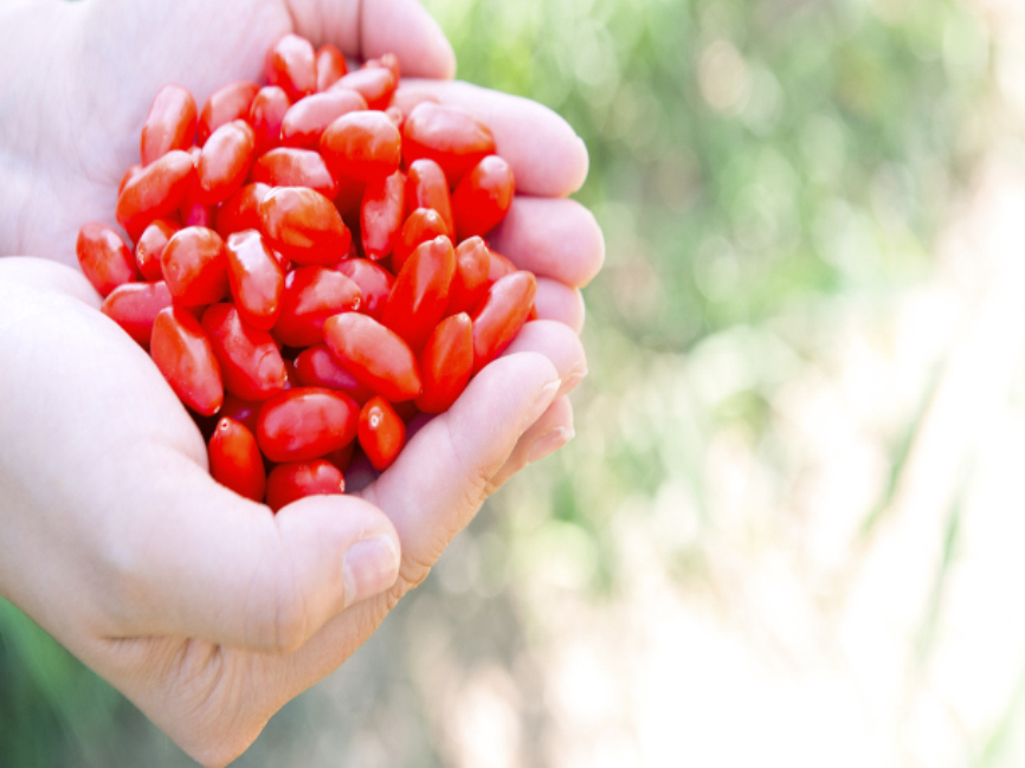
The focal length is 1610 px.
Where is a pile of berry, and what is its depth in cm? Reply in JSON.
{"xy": [311, 264], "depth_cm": 31.8}
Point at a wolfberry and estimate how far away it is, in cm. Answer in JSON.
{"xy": [187, 360], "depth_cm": 29.4}
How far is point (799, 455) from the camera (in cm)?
47.0
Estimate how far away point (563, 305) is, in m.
0.343
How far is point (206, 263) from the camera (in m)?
0.305
